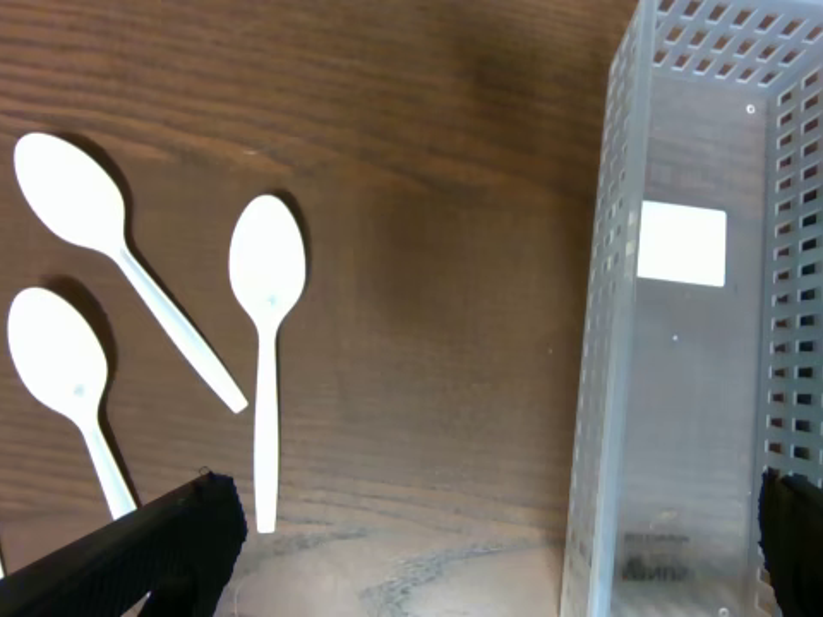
Is the white spoon @ (57, 353) neither right of the centre nor in the exact middle of the photo?

yes

Would a gripper starting at the right edge of the image have more or less risk of hitting the white spoon @ (57, 353) than one at the left edge?

less

